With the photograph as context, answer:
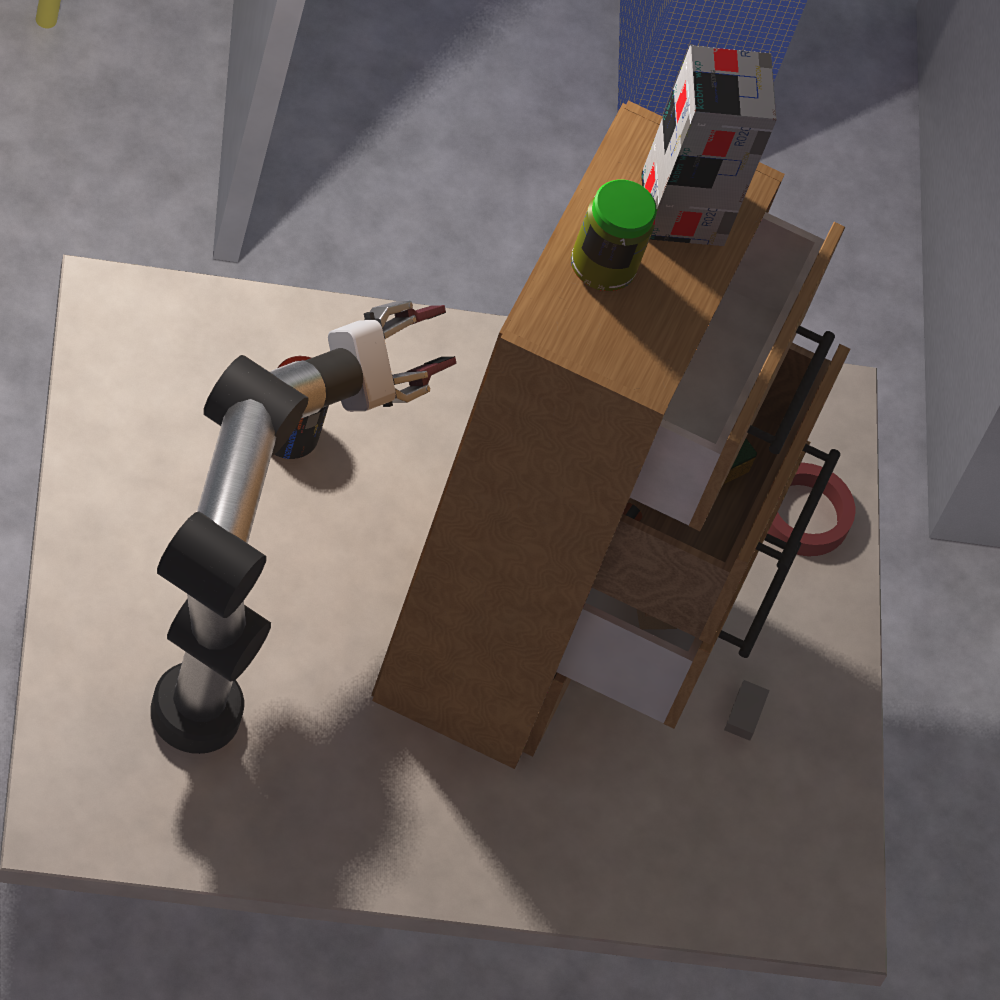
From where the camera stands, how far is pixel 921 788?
17.939 feet

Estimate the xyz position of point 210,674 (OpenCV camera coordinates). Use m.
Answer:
(-0.286, 0.173, 4.408)

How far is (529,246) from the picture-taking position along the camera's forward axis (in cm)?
578.3

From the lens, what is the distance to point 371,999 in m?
5.170

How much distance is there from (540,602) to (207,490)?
348mm

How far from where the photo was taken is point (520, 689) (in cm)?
445.3

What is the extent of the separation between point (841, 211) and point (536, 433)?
1880mm

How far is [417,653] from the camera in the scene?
176.33 inches

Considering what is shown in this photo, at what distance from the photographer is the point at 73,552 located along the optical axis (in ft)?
15.110

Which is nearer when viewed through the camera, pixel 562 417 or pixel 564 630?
pixel 562 417

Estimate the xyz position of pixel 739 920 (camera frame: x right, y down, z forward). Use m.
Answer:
(0.244, 0.428, 4.532)

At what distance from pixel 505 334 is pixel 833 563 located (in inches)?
34.17

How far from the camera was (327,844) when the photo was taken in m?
4.485

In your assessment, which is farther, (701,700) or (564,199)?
(564,199)

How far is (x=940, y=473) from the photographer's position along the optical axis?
5646 mm

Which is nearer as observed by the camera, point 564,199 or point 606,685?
point 606,685

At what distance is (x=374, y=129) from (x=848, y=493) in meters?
1.255
